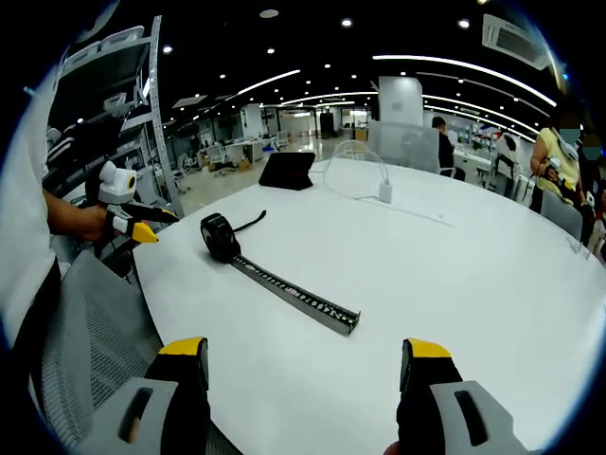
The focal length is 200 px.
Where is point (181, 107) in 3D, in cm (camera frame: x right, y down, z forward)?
(-357.3, -385.5, 397.5)

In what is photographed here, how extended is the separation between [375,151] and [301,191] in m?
0.748

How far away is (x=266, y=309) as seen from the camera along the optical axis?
264 mm

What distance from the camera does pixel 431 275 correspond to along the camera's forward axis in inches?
11.14

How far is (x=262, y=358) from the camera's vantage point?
201 mm

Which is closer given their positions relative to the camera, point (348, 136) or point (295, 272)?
point (295, 272)

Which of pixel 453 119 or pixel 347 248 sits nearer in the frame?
pixel 347 248

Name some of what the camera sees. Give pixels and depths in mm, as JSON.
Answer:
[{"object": "blade", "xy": [295, 297], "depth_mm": 266}, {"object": "case", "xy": [219, 238], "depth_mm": 341}]

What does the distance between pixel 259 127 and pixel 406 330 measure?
624.7 cm

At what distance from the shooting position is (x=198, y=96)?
3.670m

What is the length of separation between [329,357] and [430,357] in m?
0.145

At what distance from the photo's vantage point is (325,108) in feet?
16.019

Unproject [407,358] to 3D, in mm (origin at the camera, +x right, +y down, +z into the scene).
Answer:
(54, 62, 83)

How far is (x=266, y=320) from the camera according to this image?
9.78 inches

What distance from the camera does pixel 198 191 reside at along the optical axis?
3.437 metres

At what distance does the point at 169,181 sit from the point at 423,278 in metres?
1.153

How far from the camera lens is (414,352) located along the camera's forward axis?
0.276 feet

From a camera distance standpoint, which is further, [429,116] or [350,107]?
[350,107]
